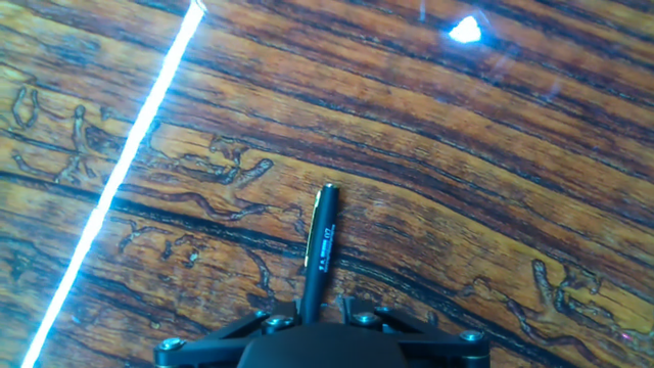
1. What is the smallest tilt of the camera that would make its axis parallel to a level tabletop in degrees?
85 degrees
